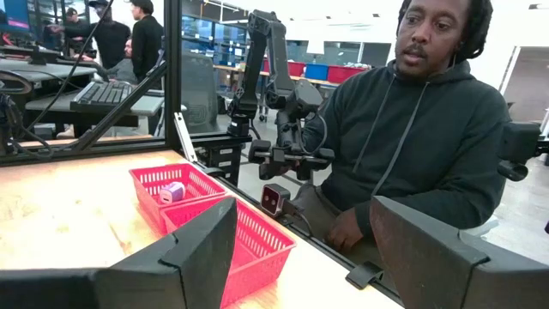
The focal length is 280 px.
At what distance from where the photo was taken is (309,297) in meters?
0.33

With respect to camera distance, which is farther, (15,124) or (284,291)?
(15,124)

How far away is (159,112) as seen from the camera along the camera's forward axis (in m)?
0.96

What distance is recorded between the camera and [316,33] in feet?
13.45

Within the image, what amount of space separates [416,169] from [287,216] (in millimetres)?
283

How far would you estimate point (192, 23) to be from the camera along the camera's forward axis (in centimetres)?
396.0

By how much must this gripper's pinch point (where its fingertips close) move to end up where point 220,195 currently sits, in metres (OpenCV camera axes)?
(-0.099, 0.040, 0.325)

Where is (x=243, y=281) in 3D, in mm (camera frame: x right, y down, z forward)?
(-37, 136, 304)

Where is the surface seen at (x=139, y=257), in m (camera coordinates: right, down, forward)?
(-0.031, 0.022, 0.062)

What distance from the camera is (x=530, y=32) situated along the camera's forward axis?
3.24 meters

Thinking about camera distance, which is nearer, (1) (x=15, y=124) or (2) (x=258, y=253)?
(2) (x=258, y=253)

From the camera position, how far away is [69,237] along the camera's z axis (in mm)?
379

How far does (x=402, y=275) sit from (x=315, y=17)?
4.52m

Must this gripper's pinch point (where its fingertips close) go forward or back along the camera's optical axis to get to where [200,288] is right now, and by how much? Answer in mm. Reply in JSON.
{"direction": "back", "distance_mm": 40}

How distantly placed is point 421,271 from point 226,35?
176.92 inches

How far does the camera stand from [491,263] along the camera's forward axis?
0.188ft

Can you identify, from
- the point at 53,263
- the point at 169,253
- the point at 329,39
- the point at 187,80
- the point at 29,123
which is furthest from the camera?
the point at 329,39

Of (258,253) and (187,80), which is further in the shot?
(187,80)

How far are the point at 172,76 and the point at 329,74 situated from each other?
8.108 ft

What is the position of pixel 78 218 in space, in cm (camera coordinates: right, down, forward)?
(-30.5, 9.4, 42.3)

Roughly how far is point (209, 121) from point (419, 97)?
1.67 metres

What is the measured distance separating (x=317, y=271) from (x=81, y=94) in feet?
3.10

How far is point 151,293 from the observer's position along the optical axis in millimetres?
48

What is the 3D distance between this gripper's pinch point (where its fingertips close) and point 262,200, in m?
0.40

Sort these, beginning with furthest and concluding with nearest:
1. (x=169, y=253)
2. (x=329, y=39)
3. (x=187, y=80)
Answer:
(x=329, y=39), (x=187, y=80), (x=169, y=253)

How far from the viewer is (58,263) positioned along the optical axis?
1.087ft

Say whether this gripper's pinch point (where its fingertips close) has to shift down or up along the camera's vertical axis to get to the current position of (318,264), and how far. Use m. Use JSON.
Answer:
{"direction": "down", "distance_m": 0.133}
